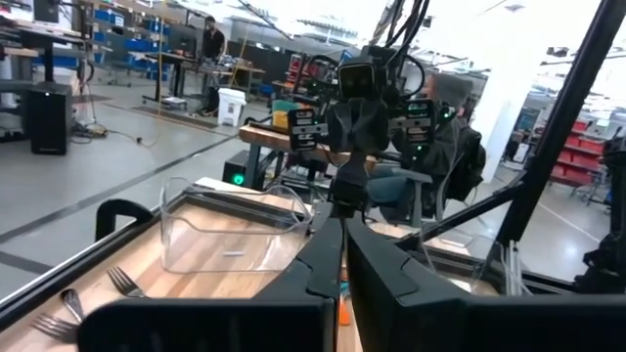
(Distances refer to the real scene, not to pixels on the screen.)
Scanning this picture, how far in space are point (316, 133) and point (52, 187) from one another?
289.7 cm

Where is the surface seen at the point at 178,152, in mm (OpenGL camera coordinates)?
(-1684, 327, -3895)

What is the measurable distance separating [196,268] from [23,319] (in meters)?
0.218

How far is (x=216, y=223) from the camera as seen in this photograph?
27.58 inches

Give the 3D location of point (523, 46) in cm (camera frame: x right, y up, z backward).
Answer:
(309.0, 195.7, -463.7)

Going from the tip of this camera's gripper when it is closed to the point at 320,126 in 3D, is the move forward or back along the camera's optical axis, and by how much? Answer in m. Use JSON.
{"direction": "forward", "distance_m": 0.317}

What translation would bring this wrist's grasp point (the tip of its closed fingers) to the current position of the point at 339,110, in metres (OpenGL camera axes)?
(0.021, 0.106, -0.293)

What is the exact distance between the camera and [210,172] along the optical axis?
11.593 ft

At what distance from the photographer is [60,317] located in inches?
15.27

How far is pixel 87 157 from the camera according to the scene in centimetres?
312.2

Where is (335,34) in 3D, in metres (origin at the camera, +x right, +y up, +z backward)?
(0.336, 2.314, -5.074)

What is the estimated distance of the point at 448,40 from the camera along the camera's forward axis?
4.967 meters

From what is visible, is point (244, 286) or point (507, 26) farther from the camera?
point (507, 26)

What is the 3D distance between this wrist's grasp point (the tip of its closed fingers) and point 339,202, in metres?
0.600

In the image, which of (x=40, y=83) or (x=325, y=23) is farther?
(x=325, y=23)

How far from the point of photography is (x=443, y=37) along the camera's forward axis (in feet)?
16.317

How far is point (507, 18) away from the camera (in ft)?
15.348

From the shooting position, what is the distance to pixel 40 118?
2.905 metres

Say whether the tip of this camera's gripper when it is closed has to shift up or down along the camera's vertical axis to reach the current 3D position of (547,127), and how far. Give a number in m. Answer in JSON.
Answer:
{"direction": "up", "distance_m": 0.121}

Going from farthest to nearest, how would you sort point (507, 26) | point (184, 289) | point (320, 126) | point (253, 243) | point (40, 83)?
point (507, 26) → point (40, 83) → point (253, 243) → point (184, 289) → point (320, 126)

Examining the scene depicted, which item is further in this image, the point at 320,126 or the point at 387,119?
the point at 320,126

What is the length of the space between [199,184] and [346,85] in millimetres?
557

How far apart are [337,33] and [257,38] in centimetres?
133.6

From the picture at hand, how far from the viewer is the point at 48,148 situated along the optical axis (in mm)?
3001

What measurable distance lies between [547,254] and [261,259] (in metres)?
3.630

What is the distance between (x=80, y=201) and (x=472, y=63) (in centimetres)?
539.1

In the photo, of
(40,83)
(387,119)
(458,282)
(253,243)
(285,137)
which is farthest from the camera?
(40,83)
